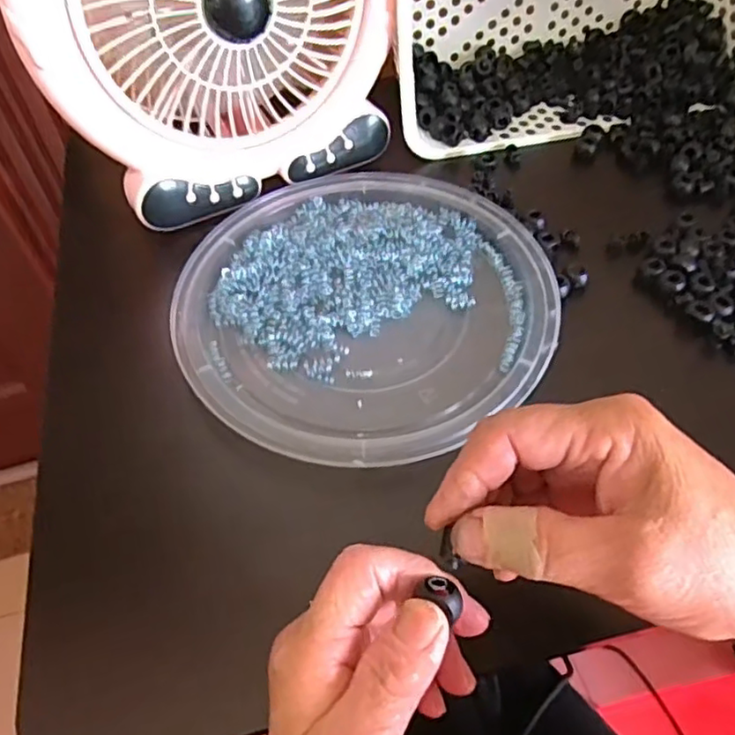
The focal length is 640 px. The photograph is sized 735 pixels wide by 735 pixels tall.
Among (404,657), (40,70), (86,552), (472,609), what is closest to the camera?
(404,657)

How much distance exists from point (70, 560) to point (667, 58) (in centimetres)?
63.4

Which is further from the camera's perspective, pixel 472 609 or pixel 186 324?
pixel 186 324

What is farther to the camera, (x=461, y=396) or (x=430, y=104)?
(x=430, y=104)

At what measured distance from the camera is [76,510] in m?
0.495

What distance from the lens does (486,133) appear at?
516 mm

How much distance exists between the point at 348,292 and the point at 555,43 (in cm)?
34.9

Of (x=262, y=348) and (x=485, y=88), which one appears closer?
(x=262, y=348)

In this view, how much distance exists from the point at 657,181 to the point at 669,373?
0.149m

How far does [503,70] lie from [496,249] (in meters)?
0.229

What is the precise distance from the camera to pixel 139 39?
1.254 ft

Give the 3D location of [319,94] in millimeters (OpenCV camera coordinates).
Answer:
(-35, -197, 464)

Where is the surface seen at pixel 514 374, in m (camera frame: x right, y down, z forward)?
(0.086, 0.004, 0.376)

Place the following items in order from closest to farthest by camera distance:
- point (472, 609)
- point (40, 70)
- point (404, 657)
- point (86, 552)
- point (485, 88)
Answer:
point (404, 657)
point (472, 609)
point (40, 70)
point (86, 552)
point (485, 88)

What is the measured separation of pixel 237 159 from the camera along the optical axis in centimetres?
46.2

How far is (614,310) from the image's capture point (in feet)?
1.694

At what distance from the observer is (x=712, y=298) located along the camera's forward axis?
410 mm

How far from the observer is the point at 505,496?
25.9cm

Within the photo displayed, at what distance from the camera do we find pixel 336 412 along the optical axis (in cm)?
37.1

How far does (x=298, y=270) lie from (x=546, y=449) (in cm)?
25.9

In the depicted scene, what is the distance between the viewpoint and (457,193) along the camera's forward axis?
47.0 cm

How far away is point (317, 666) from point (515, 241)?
0.312 meters

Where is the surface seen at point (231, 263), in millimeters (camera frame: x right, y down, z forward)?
(-93, -70, 437)
